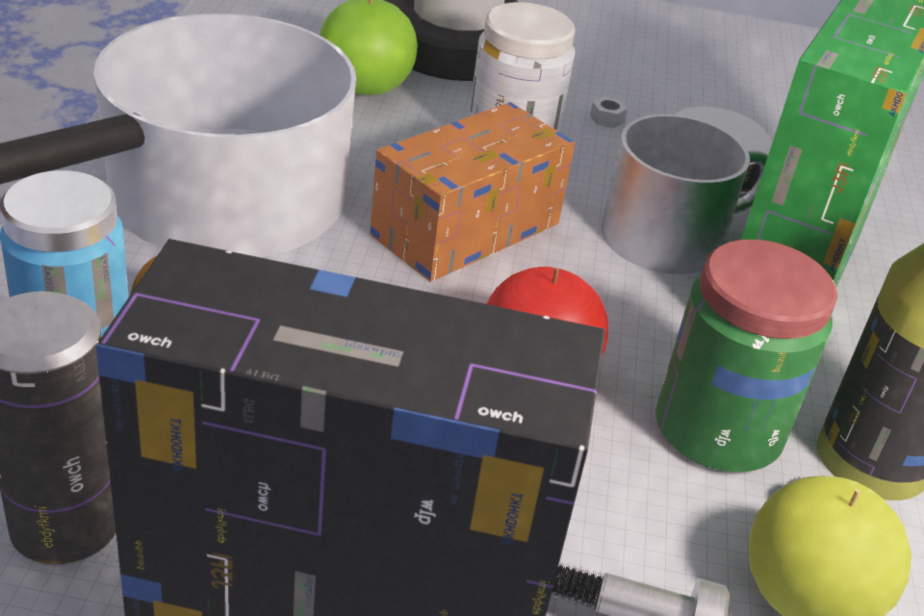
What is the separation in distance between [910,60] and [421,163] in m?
0.300

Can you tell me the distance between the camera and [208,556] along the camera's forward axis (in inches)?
16.91

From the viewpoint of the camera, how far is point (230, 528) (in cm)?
41.7

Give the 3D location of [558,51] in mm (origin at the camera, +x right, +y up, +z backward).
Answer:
(70, 186, -852)

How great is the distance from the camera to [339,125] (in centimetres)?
76.7

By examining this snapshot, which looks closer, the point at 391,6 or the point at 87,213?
the point at 87,213

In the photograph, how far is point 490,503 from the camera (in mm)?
385

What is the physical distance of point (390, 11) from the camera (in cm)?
93.2

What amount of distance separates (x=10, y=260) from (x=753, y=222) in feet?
1.390

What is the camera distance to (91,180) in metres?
0.606

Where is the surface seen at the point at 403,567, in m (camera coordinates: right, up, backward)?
(-0.020, -0.091, -0.413)

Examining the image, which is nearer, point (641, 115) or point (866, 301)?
point (866, 301)

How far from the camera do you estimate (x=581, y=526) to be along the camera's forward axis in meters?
0.630

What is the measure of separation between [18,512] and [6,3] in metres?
2.419

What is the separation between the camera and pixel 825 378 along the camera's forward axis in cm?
75.0

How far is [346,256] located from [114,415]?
409mm
